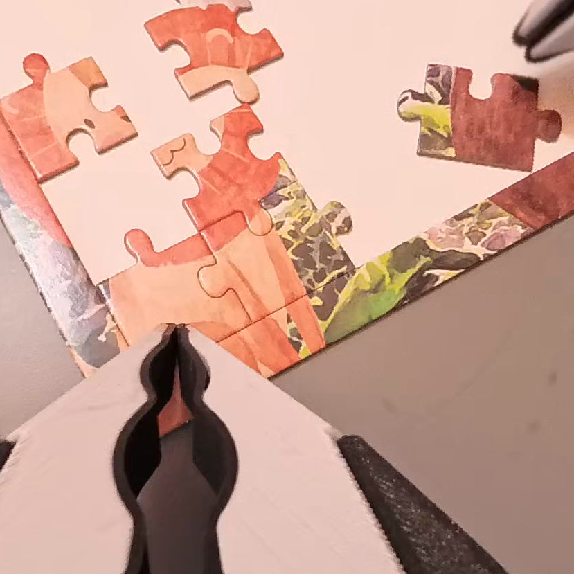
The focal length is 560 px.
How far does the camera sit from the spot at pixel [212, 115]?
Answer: Depth: 7.2in.
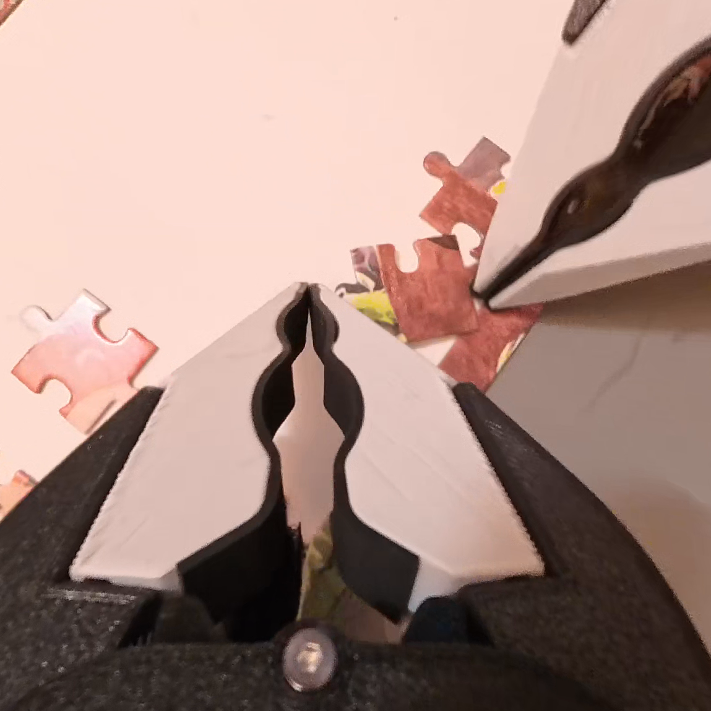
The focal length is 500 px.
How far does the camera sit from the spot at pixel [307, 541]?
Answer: Depth: 5.8in.
